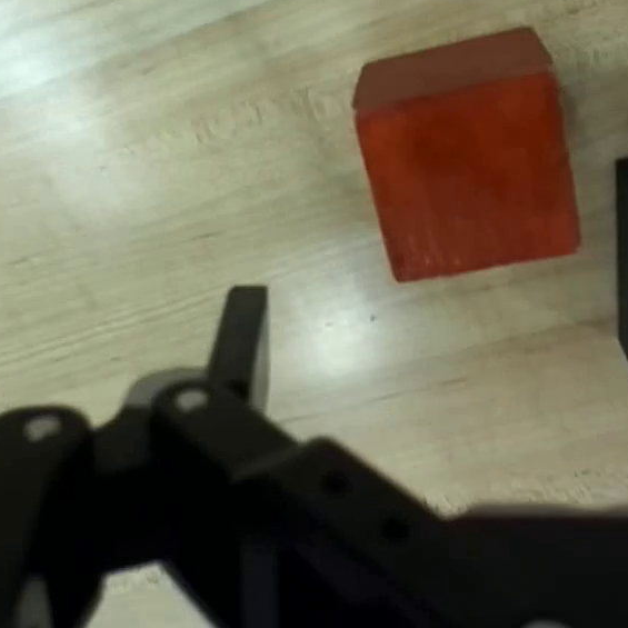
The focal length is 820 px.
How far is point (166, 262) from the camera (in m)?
0.28
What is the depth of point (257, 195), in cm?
26.2
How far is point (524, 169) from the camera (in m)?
0.20
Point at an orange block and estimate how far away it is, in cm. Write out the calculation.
Position in the image: (458, 118)
Edge pixels: (367, 172), (563, 137)
Size in pixels = √((563 - 367)² + (172 - 137)²) = 199 px
True size ≈ 4.7 cm
Depth = focal length × true size / size in pixels = 820 × 4.7 / 199 = 19.4 cm
